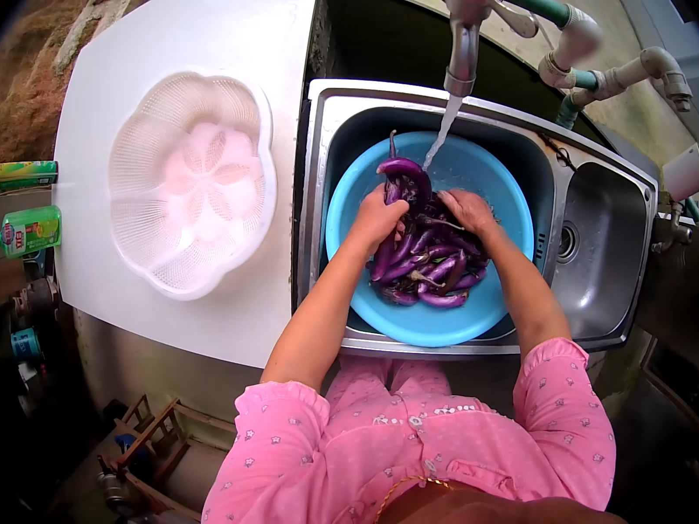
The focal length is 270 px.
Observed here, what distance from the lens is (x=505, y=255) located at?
13.86 inches

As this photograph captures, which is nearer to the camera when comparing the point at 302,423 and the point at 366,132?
the point at 302,423

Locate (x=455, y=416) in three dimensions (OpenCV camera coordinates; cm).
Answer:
(11.0, 16.2, 23.2)

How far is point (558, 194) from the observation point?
0.345 metres

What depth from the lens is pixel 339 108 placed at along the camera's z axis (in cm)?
35.1

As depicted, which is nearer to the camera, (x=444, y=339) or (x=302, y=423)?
(x=302, y=423)

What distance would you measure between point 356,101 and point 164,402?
2003mm

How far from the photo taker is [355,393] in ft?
1.664

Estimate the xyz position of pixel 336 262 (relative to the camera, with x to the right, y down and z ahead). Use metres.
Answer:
(-0.016, 0.000, 0.340)

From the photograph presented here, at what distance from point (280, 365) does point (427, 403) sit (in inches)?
6.75

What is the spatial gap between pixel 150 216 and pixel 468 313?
0.592 meters

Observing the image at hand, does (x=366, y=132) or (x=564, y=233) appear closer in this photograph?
(x=366, y=132)

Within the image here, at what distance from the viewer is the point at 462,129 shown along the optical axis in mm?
416

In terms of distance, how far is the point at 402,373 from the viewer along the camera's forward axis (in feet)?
1.903

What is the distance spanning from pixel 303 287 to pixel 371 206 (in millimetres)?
159

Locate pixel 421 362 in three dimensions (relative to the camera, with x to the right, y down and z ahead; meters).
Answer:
(0.168, 0.235, 0.583)

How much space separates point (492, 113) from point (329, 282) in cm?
34.6

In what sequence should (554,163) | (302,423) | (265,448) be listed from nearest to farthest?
(265,448)
(302,423)
(554,163)

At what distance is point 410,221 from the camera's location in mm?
478

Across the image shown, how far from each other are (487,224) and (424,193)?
120 mm

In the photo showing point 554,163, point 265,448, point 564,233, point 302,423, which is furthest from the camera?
point 564,233

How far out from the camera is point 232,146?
13.24 inches

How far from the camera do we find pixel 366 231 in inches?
13.91
